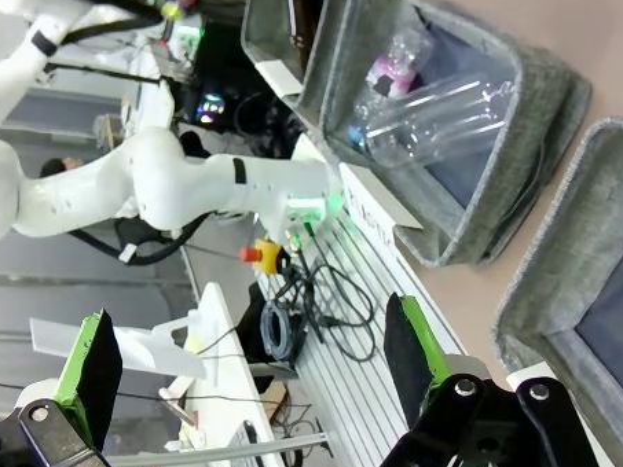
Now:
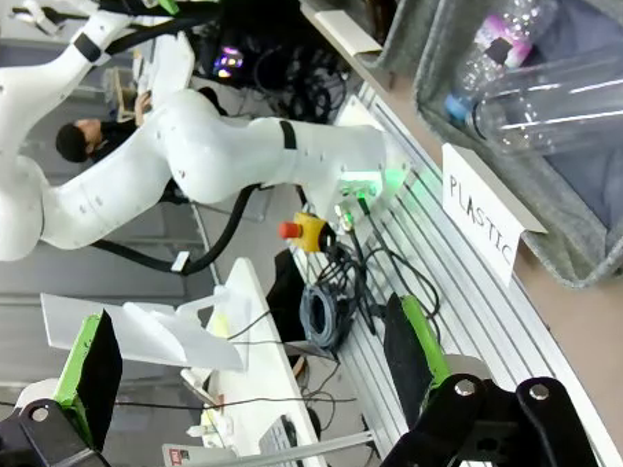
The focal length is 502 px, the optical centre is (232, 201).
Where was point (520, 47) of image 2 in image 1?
[401, 81]
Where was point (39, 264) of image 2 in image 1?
[31, 302]
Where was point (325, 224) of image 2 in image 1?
[281, 248]
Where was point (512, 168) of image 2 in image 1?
[403, 181]
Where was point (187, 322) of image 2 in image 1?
[161, 339]
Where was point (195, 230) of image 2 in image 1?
[183, 271]
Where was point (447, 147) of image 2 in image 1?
[342, 166]
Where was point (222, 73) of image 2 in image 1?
[204, 119]
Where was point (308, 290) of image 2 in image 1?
[268, 308]
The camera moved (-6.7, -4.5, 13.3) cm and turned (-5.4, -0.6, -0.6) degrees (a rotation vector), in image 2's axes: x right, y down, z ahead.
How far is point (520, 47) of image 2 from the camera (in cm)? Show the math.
Match in image 1: (401, 81)
Lens distortion: too large to triangulate
Depth by eye: about 40.9 cm
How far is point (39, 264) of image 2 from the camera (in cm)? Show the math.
Match in image 1: (31, 302)
Lens distortion: too large to triangulate
Depth by eye: about 338.1 cm
